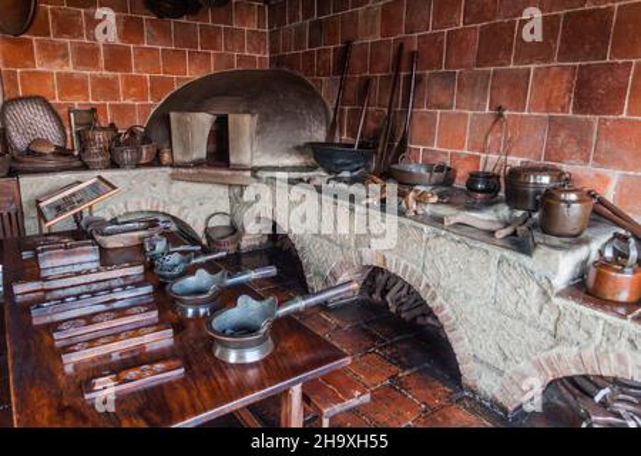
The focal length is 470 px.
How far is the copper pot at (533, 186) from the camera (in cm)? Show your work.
Edge pixels: (504, 182), (570, 182)
True span ≈ 39.7 cm
Span in pixels = 570 - 504 = 66 px
Distance from the camera = focal length * true span / span in pixels = 470 * 39.7 / 66 = 282.7 cm
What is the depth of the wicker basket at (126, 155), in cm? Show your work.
Edge pixels: (111, 157), (140, 157)
True span ≈ 29.9 cm
Span in pixels = 140 - 111 = 29 px
Distance from the camera = focal length * true span / span in pixels = 470 * 29.9 / 29 = 484.6 cm
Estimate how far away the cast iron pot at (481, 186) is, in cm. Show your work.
Edge pixels: (465, 185), (501, 185)
True span ≈ 25.6 cm
Span in pixels = 501 - 465 = 36 px
Distance from the camera = focal length * true span / span in pixels = 470 * 25.6 / 36 = 334.2 cm
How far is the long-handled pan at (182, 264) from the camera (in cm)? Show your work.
Edge pixels: (159, 278), (226, 252)
True span ≈ 38.1 cm
Span in pixels = sqrt((226 - 159)^2 + (278 - 252)^2) = 72 px
Distance from the camera = focal length * true span / span in pixels = 470 * 38.1 / 72 = 248.7 cm
